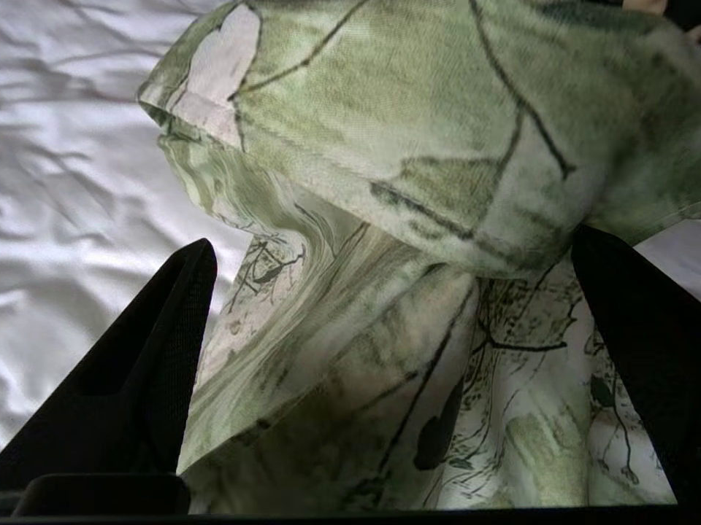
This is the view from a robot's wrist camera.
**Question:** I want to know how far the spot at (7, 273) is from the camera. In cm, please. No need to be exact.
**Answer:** 28 cm

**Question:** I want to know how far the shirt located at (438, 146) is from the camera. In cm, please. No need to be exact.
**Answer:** 8 cm

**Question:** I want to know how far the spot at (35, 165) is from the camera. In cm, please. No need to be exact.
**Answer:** 31 cm

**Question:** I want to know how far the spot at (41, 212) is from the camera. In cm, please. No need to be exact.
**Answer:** 30 cm

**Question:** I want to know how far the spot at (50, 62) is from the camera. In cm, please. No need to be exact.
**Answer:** 37 cm

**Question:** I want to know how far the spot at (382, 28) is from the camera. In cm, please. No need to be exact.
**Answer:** 8 cm

